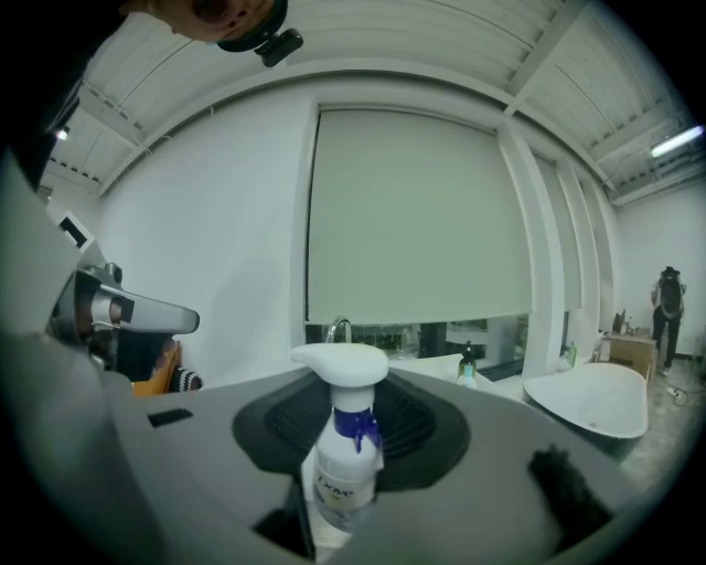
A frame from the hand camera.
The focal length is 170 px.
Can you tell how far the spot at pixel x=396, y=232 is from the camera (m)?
0.862 meters.

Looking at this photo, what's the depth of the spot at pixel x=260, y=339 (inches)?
25.9 inches.

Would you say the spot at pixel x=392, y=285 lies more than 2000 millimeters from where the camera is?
No.

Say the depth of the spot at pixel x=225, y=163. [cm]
70.3 centimeters.

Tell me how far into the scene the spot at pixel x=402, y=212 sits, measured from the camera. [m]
0.868 meters.

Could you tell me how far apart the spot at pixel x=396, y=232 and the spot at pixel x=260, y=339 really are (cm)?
85.3 centimeters.

